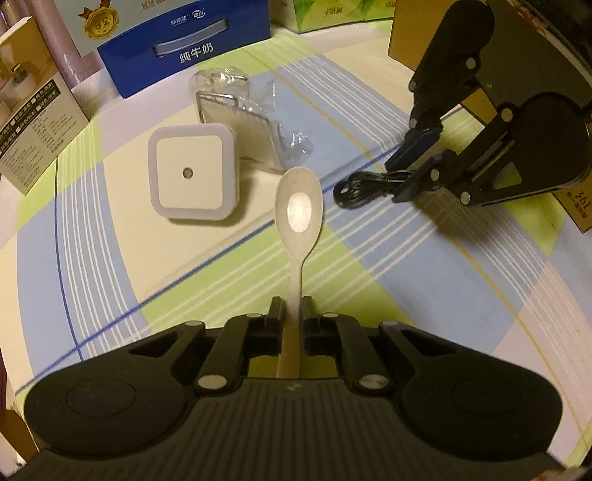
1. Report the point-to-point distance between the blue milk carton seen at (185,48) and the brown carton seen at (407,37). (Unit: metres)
In the real scene, the blue milk carton seen at (185,48) and the brown carton seen at (407,37) are separated by 0.275m, point to point.
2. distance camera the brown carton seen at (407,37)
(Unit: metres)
The brown carton seen at (407,37) is at a depth of 0.251m.
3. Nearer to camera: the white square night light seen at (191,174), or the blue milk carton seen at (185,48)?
Comparing the white square night light seen at (191,174) and the blue milk carton seen at (185,48), the smaller distance from the camera belongs to the white square night light.
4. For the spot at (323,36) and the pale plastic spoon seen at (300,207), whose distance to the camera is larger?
Between the spot at (323,36) and the pale plastic spoon seen at (300,207), the greater distance from the camera belongs to the spot at (323,36).
